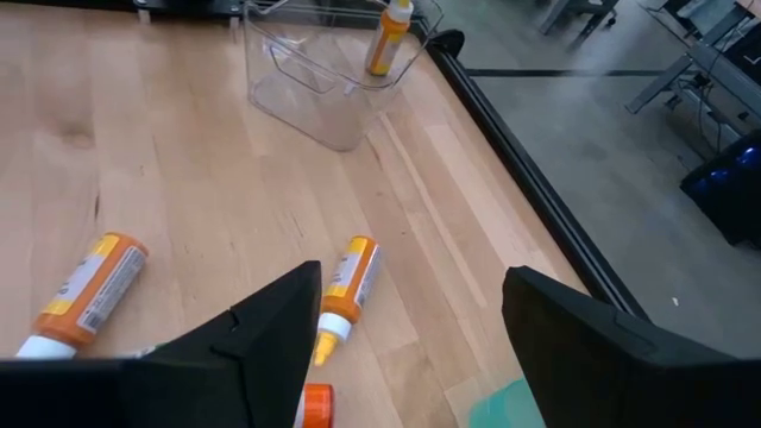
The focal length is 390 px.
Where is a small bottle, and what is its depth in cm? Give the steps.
Pixel: (350, 285)
Opposite edges: (316, 365), (369, 238)
Apparent span = √((369 − 316)² + (365 − 238)²) = 138 px
Actual span ≈ 12.0 cm
Depth = focal length × actual span ÷ apparent span = 390 × 12.0 ÷ 138 = 33.9 cm
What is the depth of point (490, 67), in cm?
247.5
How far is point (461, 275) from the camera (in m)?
0.42
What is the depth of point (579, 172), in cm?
211.6
